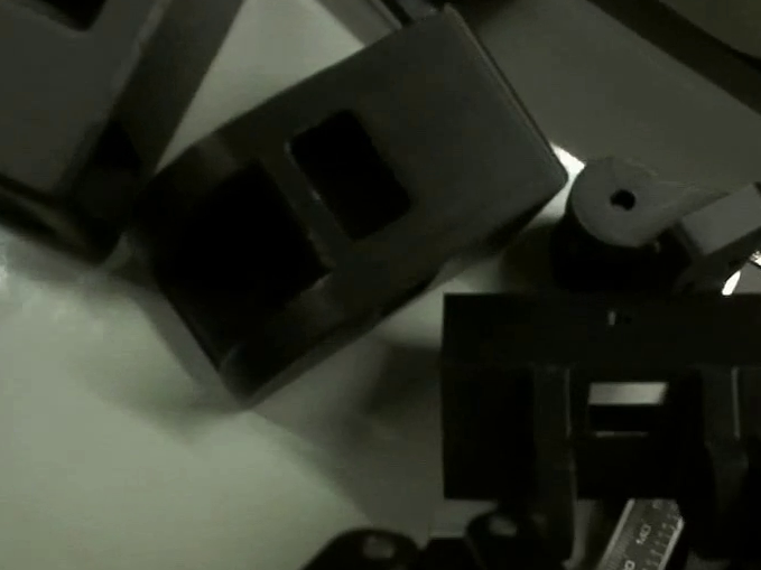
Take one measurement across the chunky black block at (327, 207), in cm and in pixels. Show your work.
Physical size ≈ 8.6 cm
Edge pixels: (170, 307), (513, 90)
Size in the image = √((513 − 170)² + (307 − 90)²) = 406 px
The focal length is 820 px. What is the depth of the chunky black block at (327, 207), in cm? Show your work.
Depth = focal length × physical size / size in the image = 820 × 8.6 / 406 = 17.4 cm
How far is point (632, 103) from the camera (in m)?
0.22
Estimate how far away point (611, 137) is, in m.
0.22
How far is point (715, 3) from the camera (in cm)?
19.8
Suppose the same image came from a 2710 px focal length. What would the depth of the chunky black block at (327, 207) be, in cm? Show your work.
Depth = focal length × physical size / size in the image = 2710 × 8.6 / 406 = 57.4 cm
